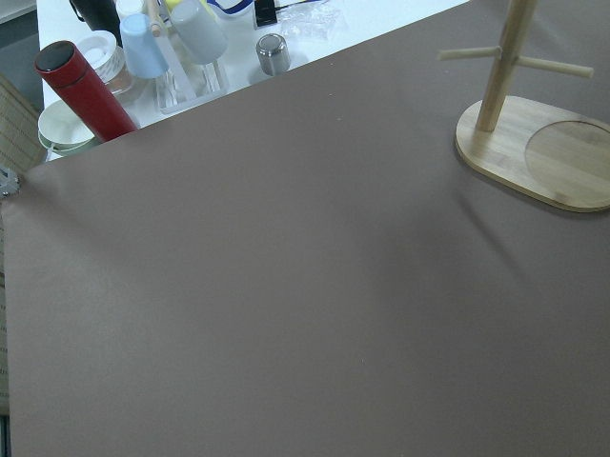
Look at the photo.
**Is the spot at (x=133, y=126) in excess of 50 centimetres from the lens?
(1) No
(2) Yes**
(2)

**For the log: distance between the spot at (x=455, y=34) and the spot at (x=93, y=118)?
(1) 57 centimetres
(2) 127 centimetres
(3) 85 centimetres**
(1)

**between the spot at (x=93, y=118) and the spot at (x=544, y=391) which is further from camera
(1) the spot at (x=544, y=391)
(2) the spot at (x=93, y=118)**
(2)

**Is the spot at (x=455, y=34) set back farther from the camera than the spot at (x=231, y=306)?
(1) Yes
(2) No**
(1)

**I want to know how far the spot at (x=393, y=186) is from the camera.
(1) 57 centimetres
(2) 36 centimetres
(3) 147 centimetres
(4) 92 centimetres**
(1)

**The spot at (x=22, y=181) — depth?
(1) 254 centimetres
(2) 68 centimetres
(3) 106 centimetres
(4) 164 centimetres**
(2)

